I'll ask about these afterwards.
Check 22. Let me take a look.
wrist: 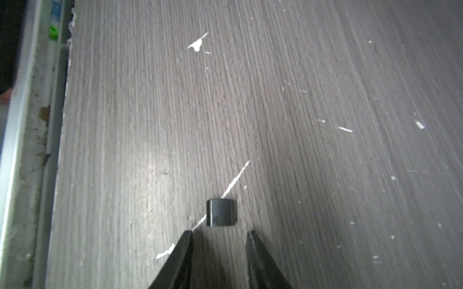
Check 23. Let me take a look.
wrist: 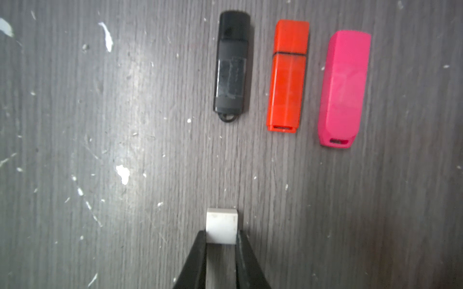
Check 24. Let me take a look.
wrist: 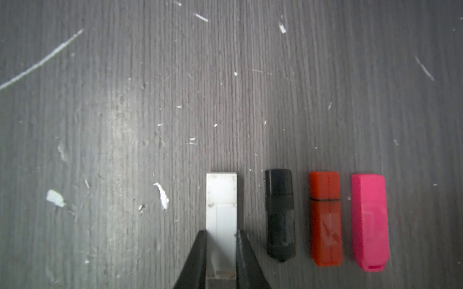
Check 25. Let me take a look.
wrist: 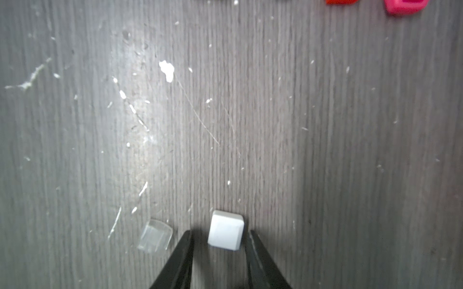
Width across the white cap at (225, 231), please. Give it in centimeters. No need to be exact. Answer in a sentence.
The real-world width of the white cap at (225, 231) is close to 2 cm.

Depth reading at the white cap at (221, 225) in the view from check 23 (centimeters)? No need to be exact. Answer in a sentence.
Looking through the camera, the white cap at (221, 225) in the view from check 23 is about 9 cm away.

